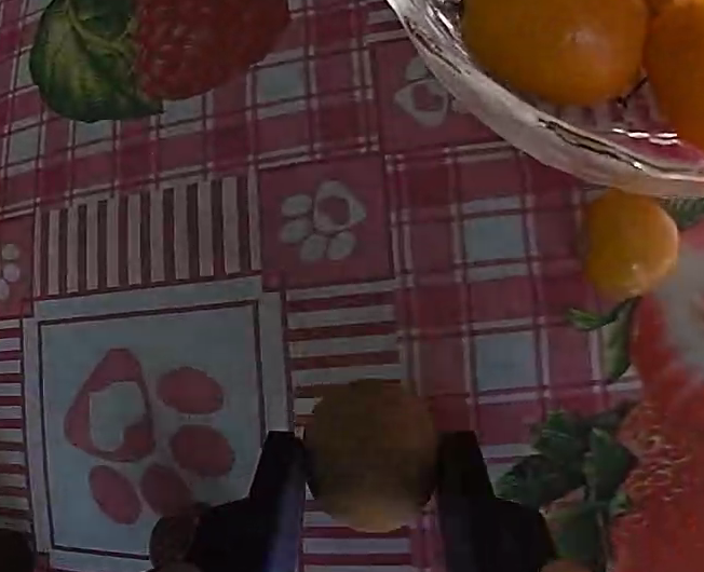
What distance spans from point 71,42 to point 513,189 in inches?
5.17

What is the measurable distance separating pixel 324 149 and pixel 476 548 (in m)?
0.096

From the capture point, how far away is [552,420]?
0.129 meters

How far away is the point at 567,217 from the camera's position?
0.134 meters

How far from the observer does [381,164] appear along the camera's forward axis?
0.476 ft

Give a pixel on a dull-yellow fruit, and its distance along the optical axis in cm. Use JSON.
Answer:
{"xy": [370, 454], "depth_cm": 10.8}

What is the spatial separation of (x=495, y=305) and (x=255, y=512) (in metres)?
0.067

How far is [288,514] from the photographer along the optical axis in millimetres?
99

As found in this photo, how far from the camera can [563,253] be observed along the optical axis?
5.26 inches

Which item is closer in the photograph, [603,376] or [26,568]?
[603,376]

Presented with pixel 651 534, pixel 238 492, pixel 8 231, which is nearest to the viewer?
pixel 651 534

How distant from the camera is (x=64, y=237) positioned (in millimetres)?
164

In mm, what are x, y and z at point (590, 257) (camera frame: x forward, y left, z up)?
(122, -46, 5)

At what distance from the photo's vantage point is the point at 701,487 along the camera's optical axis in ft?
0.391

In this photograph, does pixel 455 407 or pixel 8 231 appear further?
pixel 8 231

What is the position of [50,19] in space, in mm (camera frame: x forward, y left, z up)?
(177, 93, 81)

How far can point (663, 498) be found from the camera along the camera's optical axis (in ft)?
0.398
